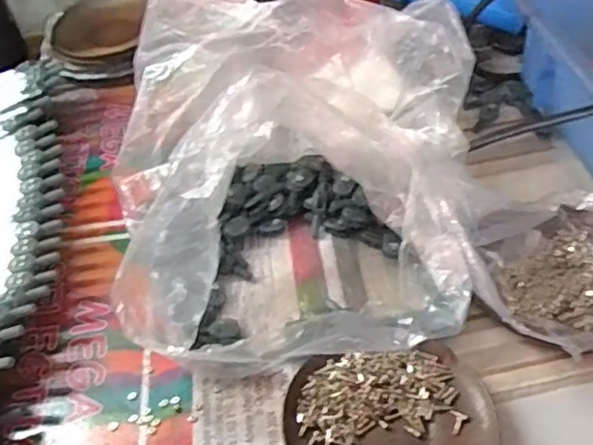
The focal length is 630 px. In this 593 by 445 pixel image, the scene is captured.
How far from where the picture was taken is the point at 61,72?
0.578m

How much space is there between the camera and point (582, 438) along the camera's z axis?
0.346 meters

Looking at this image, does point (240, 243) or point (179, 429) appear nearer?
point (179, 429)

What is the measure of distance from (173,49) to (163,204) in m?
0.118

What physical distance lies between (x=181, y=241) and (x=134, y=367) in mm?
86

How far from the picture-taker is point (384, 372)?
1.192 ft

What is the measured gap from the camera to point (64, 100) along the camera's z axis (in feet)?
1.915

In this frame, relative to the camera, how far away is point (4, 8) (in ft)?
2.030

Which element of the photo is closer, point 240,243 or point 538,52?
point 240,243

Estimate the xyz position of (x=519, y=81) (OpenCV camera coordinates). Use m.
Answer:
(0.197, -0.123, 0.559)

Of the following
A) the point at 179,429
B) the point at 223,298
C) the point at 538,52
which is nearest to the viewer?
the point at 179,429

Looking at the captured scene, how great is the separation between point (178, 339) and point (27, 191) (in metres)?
0.171

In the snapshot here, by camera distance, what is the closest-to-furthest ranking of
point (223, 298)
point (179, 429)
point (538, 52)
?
point (179, 429) → point (223, 298) → point (538, 52)

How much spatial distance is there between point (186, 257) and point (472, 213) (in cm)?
18.5

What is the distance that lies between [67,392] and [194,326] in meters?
0.088

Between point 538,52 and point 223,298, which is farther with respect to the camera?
point 538,52

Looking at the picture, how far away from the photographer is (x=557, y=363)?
382mm

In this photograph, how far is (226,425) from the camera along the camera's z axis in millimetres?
362

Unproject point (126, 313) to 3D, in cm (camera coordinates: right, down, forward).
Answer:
(-9.7, 5.2, 35.5)

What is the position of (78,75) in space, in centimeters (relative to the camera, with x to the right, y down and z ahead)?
(-20.4, -13.6, 59.4)

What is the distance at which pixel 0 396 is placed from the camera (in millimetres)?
380

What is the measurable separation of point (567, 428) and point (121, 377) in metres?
0.267

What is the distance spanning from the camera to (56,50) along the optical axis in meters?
0.617
